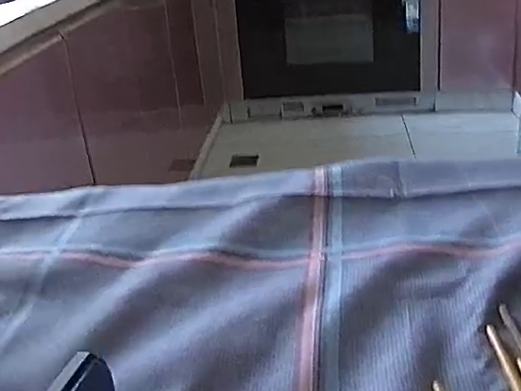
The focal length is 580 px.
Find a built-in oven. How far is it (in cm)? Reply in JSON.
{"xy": [328, 20], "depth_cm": 233.8}
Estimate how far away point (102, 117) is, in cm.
111.2
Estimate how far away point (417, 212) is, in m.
0.361
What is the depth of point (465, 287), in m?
0.296
